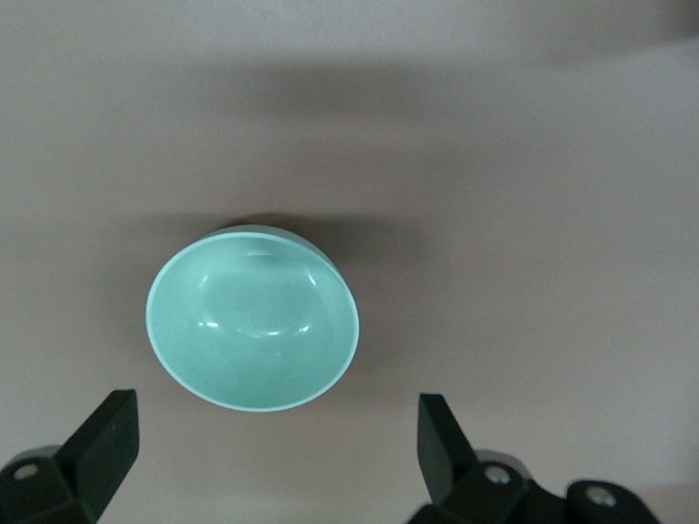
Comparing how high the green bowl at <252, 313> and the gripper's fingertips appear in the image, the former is higher.
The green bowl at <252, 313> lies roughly 19 cm from the fingertips.
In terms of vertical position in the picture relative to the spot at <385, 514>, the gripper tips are further up.
